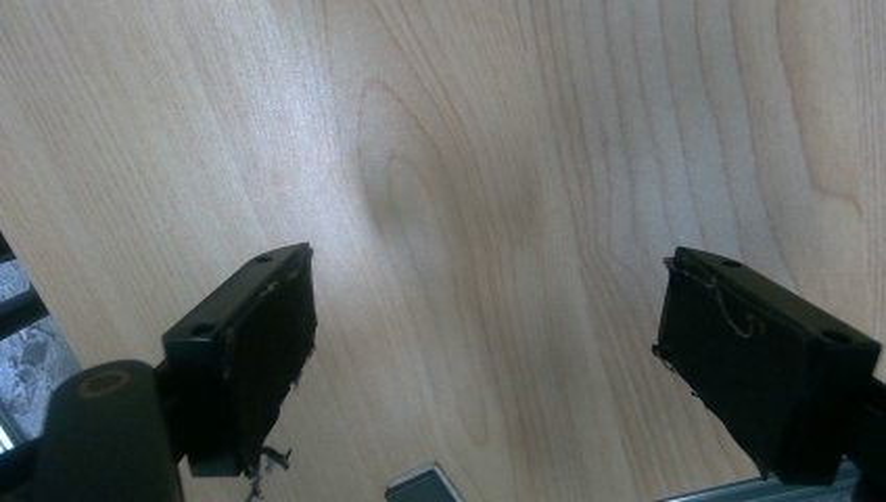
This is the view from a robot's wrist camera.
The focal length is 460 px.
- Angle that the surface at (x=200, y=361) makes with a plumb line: 87°
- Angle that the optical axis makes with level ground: 74°
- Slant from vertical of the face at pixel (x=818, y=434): 85°
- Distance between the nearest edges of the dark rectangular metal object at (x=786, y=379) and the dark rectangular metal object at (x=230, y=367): 9 centimetres
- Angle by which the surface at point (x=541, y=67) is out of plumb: 90°
